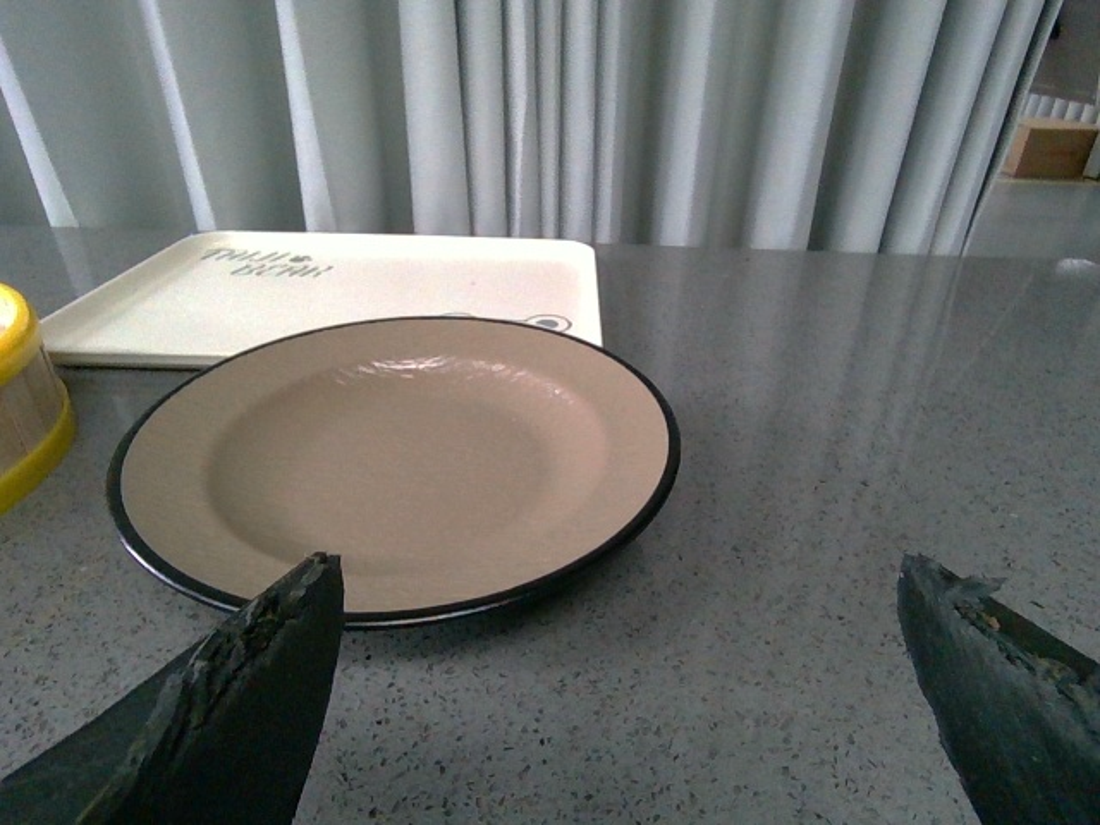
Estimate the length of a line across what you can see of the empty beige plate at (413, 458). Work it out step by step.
Real size ≈ 21.1 cm
Edge pixels: (109, 497), (679, 447)
Size in pixels = √((679 − 109)² + (497 − 447)²) = 572 px
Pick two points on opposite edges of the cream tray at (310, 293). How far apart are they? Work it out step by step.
Real size ≈ 40.4 cm
Edge pixels: (61, 308), (596, 276)
Size in pixels = √((596 − 61)² + (308 − 276)²) = 536 px
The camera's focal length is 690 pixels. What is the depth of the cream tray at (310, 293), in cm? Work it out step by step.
Depth = focal length × real size ÷ size in pixels = 690 × 40.4 ÷ 536 = 52.0 cm
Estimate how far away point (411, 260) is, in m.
0.639
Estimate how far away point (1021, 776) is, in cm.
7.6
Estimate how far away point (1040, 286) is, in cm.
62.6
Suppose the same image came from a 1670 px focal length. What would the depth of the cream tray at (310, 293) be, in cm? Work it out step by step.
Depth = focal length × real size ÷ size in pixels = 1670 × 40.4 ÷ 536 = 125.9 cm
